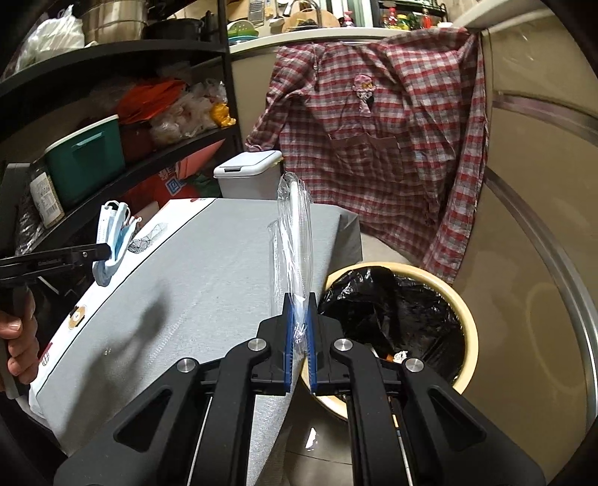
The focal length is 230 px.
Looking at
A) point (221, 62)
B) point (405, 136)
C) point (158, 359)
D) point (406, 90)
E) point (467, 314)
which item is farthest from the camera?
point (221, 62)

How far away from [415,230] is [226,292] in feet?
2.16

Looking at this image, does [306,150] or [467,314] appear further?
[306,150]

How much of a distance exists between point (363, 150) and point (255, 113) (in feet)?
1.50

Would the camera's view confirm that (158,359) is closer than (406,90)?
Yes

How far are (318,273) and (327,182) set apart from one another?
647 millimetres

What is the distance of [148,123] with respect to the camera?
1.813 feet

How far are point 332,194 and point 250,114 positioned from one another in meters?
0.48

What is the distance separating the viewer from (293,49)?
0.61 meters

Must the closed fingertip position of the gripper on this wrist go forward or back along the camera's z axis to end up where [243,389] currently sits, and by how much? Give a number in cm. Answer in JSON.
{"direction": "back", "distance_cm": 7.3}

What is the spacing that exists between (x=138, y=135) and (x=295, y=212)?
2.344 ft

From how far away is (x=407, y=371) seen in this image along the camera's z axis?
6.1cm

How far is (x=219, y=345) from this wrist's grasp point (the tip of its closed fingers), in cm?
18.6

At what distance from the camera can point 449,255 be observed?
1.607 feet

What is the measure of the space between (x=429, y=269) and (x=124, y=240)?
0.67 meters

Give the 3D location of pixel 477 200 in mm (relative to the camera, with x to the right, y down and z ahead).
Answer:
(399, -101, 393)

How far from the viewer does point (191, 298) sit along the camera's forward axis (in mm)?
322

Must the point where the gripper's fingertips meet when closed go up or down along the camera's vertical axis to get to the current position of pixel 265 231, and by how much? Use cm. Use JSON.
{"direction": "up", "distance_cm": 6.4}

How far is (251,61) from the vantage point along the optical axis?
0.67 m

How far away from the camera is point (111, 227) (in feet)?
0.67

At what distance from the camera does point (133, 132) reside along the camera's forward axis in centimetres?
50.0

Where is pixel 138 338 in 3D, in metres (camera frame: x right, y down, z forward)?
(-0.238, 0.138, 0.257)

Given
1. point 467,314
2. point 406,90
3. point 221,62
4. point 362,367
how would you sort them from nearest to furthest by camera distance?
point 362,367 < point 467,314 < point 406,90 < point 221,62

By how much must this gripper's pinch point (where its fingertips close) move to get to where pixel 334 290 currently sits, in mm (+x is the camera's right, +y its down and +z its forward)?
(52, 31, 209)

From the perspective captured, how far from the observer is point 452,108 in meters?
0.37

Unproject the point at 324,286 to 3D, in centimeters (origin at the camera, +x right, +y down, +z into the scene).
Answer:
(3.8, 6.3, 34.5)
